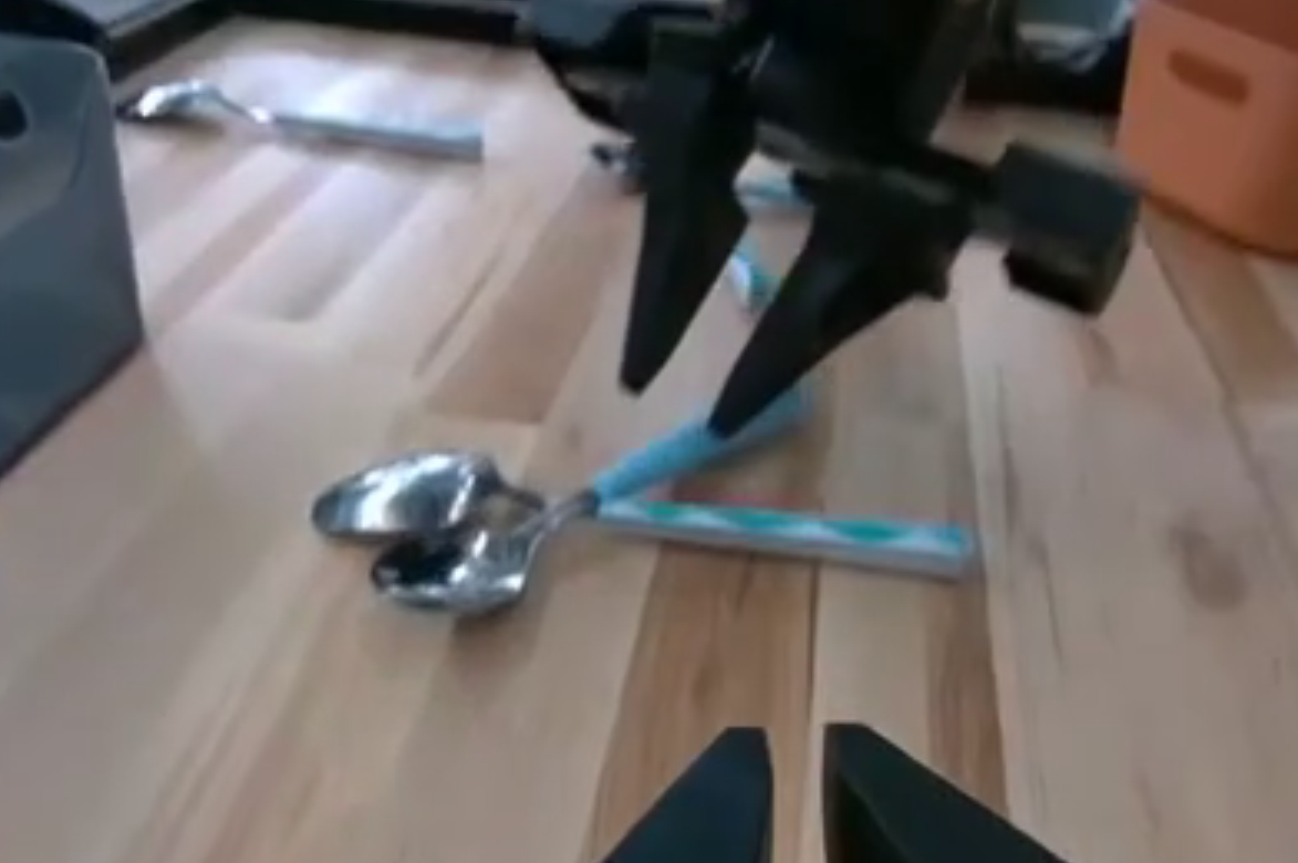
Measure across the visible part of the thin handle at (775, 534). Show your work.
True span ≈ 10.0 cm
Endpoints: (598, 519), (975, 553)
Span in pixels = √((975 - 598)² + (553 - 519)²) = 379 px
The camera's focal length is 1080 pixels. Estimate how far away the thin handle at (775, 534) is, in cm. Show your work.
Distance from the camera = focal length × true span / span in pixels = 1080 × 10.0 / 379 = 28.5 cm
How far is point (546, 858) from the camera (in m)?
0.21
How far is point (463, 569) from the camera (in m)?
0.27
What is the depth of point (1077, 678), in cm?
26.4
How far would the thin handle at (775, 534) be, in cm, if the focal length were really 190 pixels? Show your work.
Distance from the camera = focal length × true span / span in pixels = 190 × 10.0 / 379 = 5.0 cm
